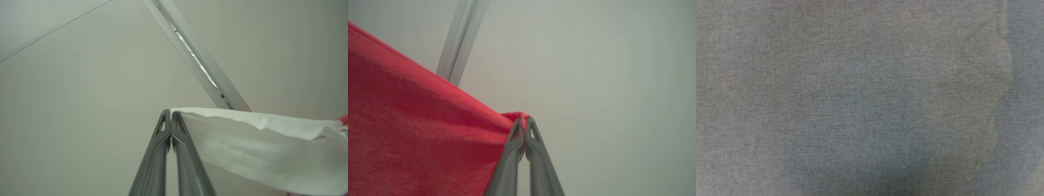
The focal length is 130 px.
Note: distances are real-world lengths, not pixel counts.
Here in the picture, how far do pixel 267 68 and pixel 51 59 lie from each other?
0.63m

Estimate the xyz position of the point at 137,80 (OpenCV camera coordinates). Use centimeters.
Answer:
(-10.4, -6.2, 36.5)

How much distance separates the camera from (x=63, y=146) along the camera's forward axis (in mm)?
320

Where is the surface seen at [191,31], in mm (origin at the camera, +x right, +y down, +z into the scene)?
(49, -219, 402)

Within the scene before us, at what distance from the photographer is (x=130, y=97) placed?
1.169 feet

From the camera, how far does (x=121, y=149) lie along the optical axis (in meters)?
0.34

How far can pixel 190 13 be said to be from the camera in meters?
0.41

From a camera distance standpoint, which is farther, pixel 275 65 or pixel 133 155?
pixel 275 65

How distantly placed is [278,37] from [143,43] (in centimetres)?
42.6

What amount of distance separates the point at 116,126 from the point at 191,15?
1.309ft

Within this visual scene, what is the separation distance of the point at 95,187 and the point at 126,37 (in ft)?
1.34

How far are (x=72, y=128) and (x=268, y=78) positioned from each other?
1.869ft

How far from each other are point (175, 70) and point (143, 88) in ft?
0.34

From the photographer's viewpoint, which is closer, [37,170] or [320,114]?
[37,170]

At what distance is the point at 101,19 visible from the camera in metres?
0.38

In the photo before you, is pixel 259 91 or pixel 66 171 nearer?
pixel 66 171

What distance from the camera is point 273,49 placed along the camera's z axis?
40.9 centimetres

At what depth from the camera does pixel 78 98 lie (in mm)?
343

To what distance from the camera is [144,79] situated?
368 millimetres

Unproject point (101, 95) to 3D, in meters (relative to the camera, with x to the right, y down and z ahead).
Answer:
(-0.198, -0.019, 0.349)

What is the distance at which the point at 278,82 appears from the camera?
39.6 centimetres
